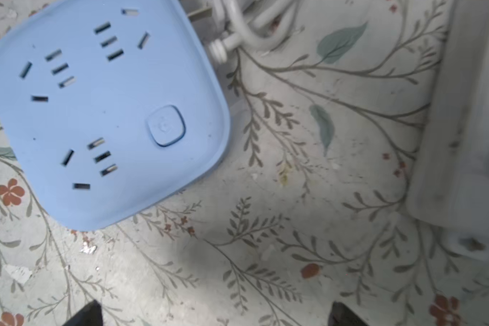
Prompt: Filling the blank in 'the white power strip is to the ___ of the blue block at pixel 108,104', which word makes it true, left or right? Format: JSON
Response: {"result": "right"}

Prompt: In a left-right mirrored copy of the photo, which side of the blue block at pixel 108,104 is the white power strip on, right or left? Format: JSON
Response: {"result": "left"}

